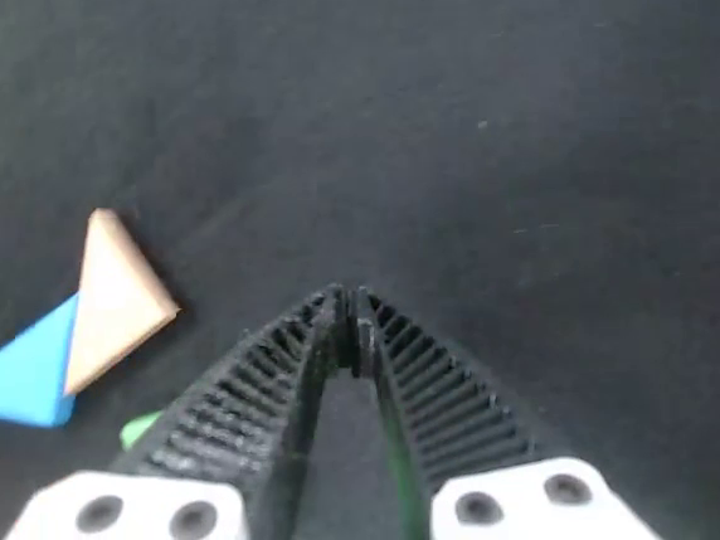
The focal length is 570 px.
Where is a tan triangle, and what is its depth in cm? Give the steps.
Location: (125, 301)
Opposite edges: (78, 300), (175, 314)
Span in pixels = √((175 − 78)² + (314 − 300)²) = 98 px
Physical span ≈ 2.6 cm
Depth = focal length × physical span ÷ span in pixels = 570 × 2.6 ÷ 98 = 15.1 cm
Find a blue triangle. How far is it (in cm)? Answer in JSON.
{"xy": [33, 364], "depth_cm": 15.2}
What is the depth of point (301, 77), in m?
0.158
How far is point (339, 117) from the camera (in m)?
0.156
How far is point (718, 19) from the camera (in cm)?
14.9
